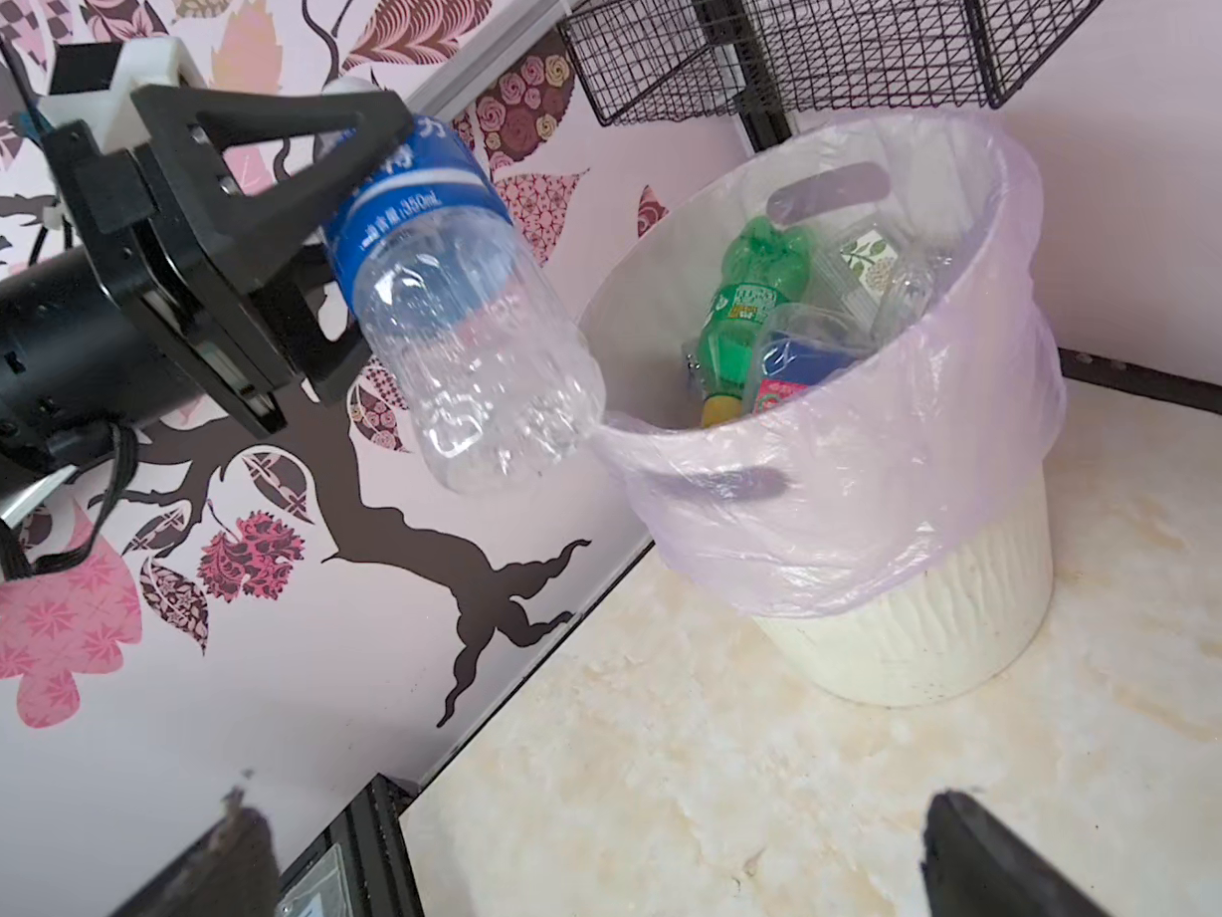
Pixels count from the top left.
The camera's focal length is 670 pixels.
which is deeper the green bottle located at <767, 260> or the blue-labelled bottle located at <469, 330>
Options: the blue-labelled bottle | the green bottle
the green bottle

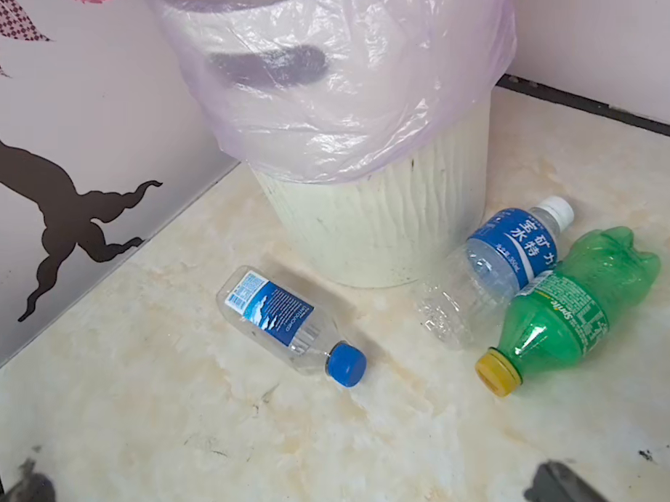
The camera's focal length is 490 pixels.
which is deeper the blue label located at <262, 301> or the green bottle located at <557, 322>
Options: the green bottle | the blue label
the blue label

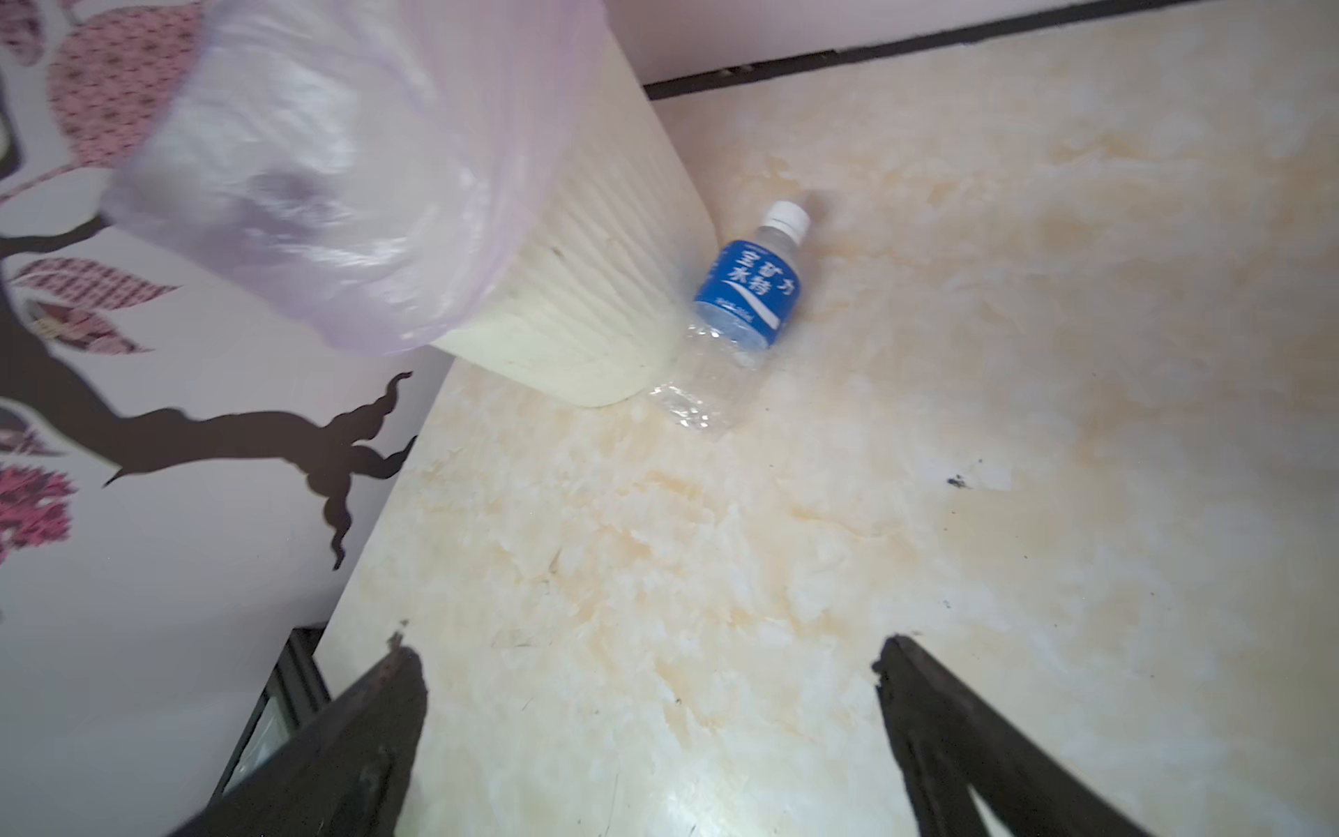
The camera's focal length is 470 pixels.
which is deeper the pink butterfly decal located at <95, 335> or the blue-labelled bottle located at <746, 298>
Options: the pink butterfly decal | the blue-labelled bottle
the pink butterfly decal

